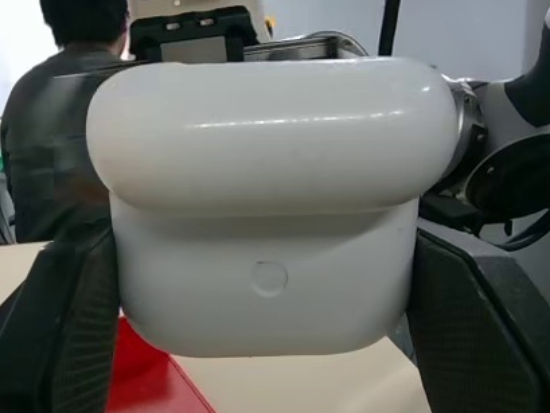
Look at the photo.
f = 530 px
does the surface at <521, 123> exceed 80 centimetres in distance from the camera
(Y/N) N
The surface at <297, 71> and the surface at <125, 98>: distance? 2.6 centimetres
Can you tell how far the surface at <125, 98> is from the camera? 7.7 centimetres
